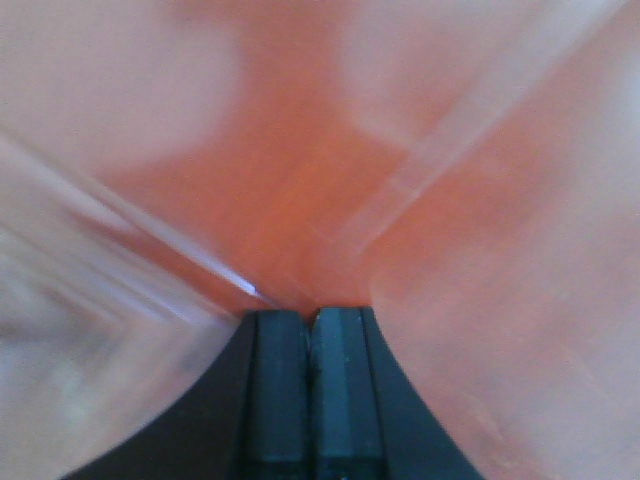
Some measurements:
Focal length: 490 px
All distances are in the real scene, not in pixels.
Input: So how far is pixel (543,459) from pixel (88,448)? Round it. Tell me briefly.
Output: Straight line: 12 cm.
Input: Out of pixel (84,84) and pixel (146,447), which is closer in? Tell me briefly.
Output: It looks like pixel (146,447) is nearer.
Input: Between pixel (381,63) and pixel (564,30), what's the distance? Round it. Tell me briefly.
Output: Estimated: 3 cm.
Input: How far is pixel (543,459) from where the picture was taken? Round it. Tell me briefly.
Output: Its depth is about 13 cm.
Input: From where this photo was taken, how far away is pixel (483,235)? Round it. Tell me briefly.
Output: 11 cm.
